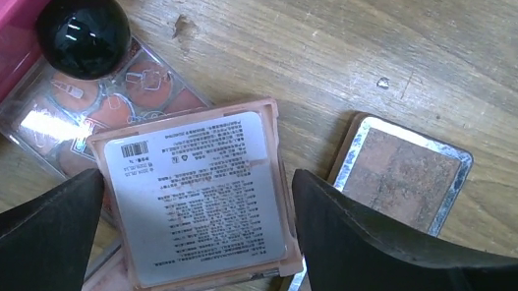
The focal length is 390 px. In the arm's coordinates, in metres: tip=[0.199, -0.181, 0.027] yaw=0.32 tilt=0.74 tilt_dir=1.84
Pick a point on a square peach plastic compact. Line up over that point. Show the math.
Square peach plastic compact: pixel (202, 205)
Where the gripper would land: (196, 181)
Error right in the picture ≈ 0.002 m
Error up in the picture ≈ -0.008 m
Picture right, in the arm's axes = (cos(yaw), sin(yaw)) = (cos(0.32), sin(0.32)) = (0.949, 0.315)
Picture up, in the arm's axes = (-sin(yaw), cos(yaw)) = (-0.315, 0.949)
Move = error right × picture right + error up × picture up = 0.002 × (0.949, 0.315) + (-0.008) × (-0.315, 0.949) = (0.004, -0.007) m
Target = tip + move = (0.199, -0.181) + (0.004, -0.007) = (0.203, -0.188) m
Distance to move = √(0.004² + (-0.007)²) = 0.008 m
Lined up before the move (within 0.02 m)? 0.008 < 0.02, so yes
